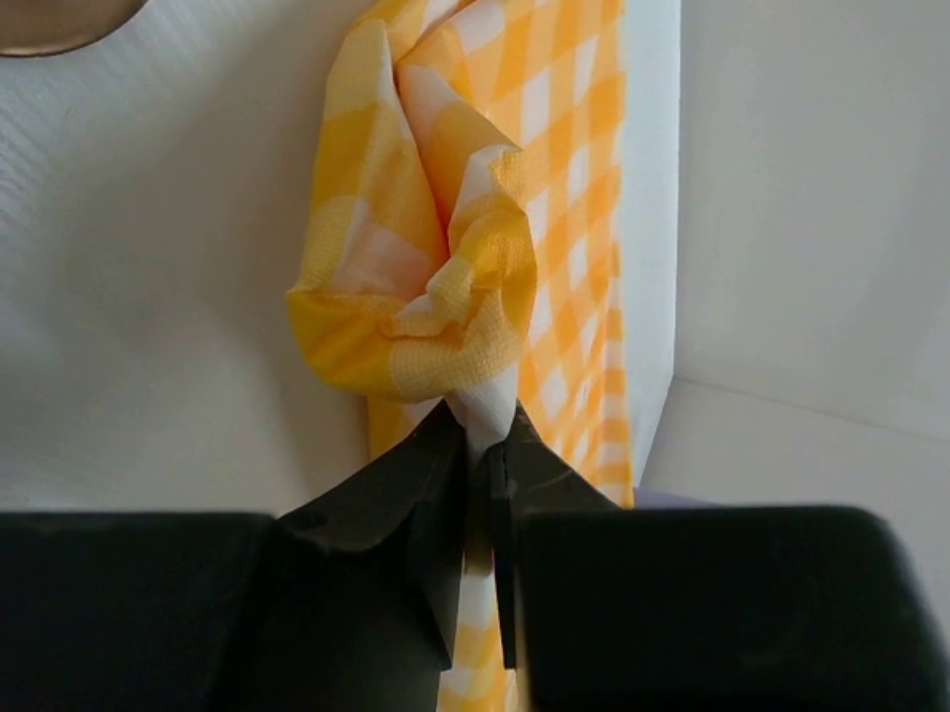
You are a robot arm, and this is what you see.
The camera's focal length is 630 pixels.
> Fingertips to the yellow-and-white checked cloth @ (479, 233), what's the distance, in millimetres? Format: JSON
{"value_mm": 49}
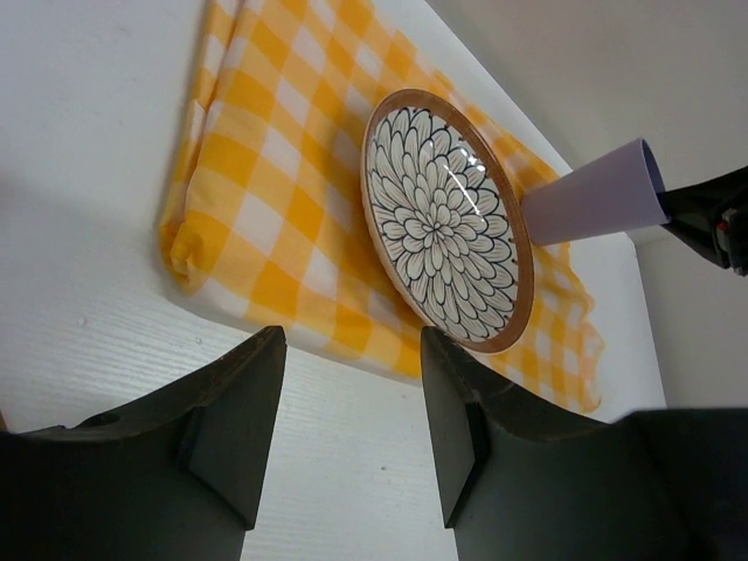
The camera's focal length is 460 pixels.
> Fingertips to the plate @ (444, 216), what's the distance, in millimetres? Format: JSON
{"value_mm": 245}
